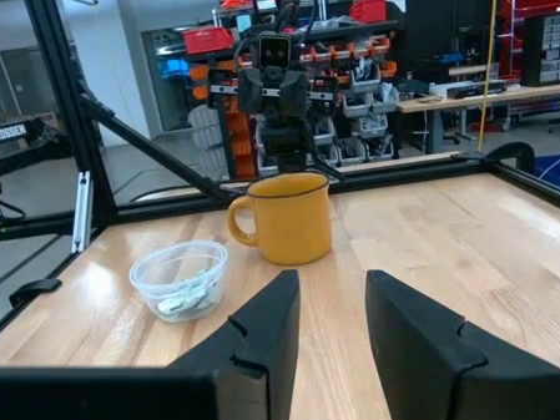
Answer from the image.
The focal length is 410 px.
viewer distance to the spot at pixel (201,228): 26.9 in
deeper object, the spot at pixel (92,263) vs the spot at pixel (173,137): The spot at pixel (173,137)
camera range to the spot at pixel (326,324): 15.1 in
the spot at pixel (13,31) distance from lens: 193.9 in
